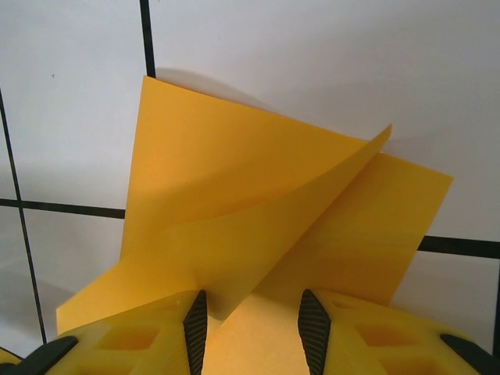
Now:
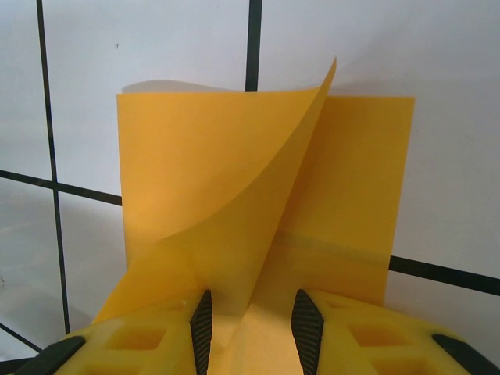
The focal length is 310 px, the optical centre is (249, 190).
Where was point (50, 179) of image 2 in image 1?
[15, 198]
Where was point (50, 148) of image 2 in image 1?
[12, 170]
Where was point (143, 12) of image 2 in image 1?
[68, 46]
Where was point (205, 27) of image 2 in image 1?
[114, 53]
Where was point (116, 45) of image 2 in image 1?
[52, 76]
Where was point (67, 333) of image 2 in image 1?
[44, 339]
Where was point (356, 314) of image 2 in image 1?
on the gripper
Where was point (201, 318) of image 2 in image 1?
on the gripper
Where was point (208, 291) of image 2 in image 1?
on the gripper
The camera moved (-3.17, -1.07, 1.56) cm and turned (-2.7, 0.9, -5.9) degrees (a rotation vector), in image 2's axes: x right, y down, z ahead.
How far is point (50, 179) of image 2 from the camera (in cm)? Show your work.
Match in image 1: (15, 198)
Lens distortion: small
Without the rotation = (15, 198) rotated by (2.7, -0.9, 5.9) degrees = (8, 159)
Shift in x = 8 - 50 = -42 px
Pixels from centre = 8 - 249 = -241 px
Depth = (focal length · move right - pixels from centre · move ahead) / shift = (310 · (-3.17) - (-241) · 1.56) / (-42) = (-982.7 - (-375.96)) / (-42) = -606.74 / (-42) = 14.4 cm
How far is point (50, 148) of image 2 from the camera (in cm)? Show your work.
Match in image 1: (12, 170)
Lens distortion: small
Without the rotation = (12, 170) rotated by (2.7, -0.9, 5.9) degrees = (7, 130)
Shift in x = 7 - 50 = -43 px
Pixels from centre = 7 - 249 = -242 px
Depth = (focal length · move right - pixels from centre · move ahead) / shift = (310 · (-3.17) - (-242) · 1.56) / (-43) = (-982.7 - (-377.52)) / (-43) = -605.18 / (-43) = 14.1 cm
